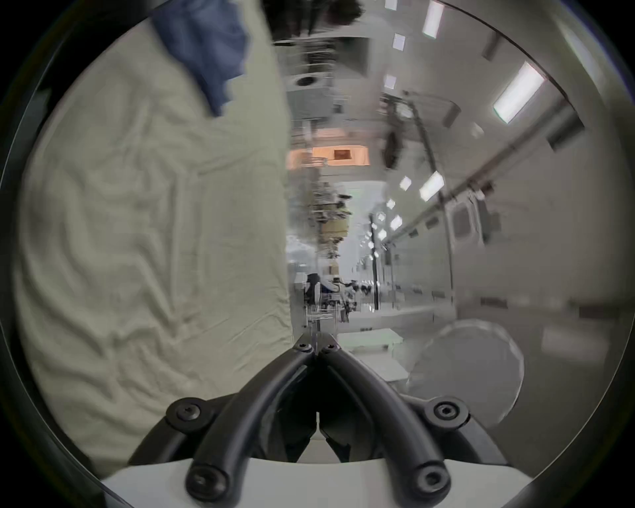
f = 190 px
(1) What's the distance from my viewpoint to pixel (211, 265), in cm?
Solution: Somewhere near 43.1 cm.
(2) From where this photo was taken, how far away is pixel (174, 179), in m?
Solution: 0.272 m.
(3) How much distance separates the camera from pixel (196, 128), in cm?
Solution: It's roughly 29.1 cm from the lens.
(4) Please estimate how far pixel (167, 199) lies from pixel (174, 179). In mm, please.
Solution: roughly 42 mm
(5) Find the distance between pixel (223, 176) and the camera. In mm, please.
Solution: Its depth is about 442 mm.
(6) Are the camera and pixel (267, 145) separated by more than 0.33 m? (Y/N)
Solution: Y
